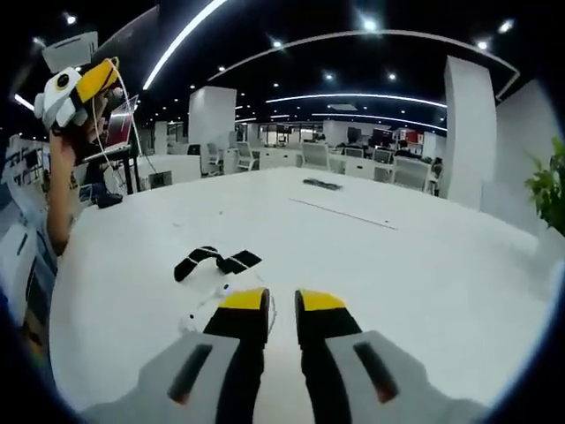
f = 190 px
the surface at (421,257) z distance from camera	0.24 m
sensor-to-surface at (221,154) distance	4.06 m
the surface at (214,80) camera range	3.87 m
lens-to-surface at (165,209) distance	0.40 m
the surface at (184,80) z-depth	3.45 m
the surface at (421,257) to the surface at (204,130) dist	4.90 m
